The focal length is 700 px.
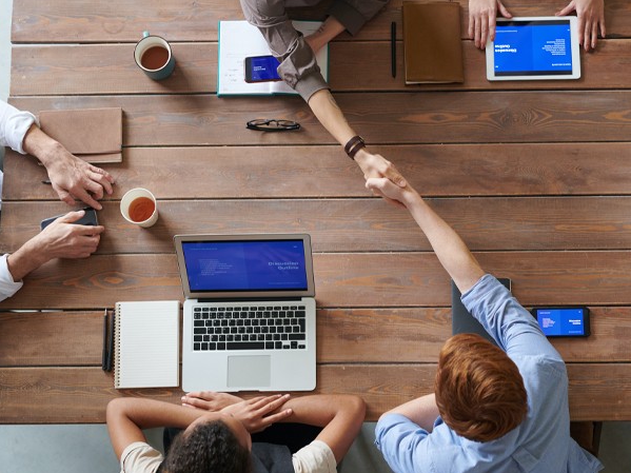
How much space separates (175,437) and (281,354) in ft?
1.08

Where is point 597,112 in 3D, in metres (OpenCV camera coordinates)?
(0.80, -0.35, 1.94)

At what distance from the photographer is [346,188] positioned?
76.3 inches

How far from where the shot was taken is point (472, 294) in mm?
1710

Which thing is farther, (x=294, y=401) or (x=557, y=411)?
(x=294, y=401)

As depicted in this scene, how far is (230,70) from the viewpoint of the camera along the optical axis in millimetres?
2023

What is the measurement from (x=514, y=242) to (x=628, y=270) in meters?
0.31

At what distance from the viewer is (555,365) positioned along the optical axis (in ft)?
5.11

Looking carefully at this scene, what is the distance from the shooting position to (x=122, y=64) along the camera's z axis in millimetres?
2059

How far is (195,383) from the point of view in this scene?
186 centimetres

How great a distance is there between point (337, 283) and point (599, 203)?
0.75m

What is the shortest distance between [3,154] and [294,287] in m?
1.11

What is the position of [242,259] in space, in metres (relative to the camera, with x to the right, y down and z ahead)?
(-0.18, 0.06, 1.75)

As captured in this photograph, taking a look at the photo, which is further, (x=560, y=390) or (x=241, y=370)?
(x=241, y=370)

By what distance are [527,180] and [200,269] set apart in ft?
3.00

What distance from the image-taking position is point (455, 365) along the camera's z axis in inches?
57.8

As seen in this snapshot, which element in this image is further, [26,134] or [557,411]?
[26,134]

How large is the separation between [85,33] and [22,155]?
15.8 inches

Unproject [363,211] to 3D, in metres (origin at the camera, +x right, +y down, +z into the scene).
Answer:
(0.13, -0.07, 1.92)

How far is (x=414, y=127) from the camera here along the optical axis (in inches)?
77.3

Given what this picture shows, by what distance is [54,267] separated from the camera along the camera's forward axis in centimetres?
195
